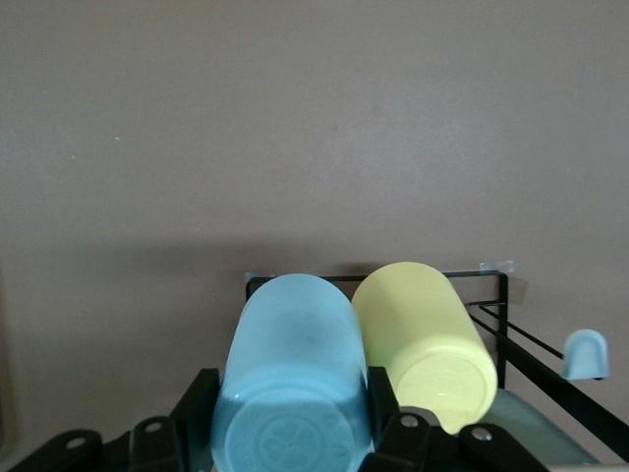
- Could you estimate how far the yellow cup @ (425, 339) is from the camera (m)?
- about 0.17 m
- Estimate the distance from the camera to the light blue cup @ (290, 383). In m, please.
- about 0.12 m
- Depth check: is the spot at (266, 251) in front of the spot at (278, 450) from the camera's point of view? (yes/no)
- no
- Please verify whether the lens is less than 0.5 m from the spot at (158, 213). (yes/no)
- yes
- Say the depth of the spot at (25, 397). In m, please.
- about 0.34 m
- Is the spot at (351, 378) further away from the camera than the spot at (529, 345)? (yes/no)
- no
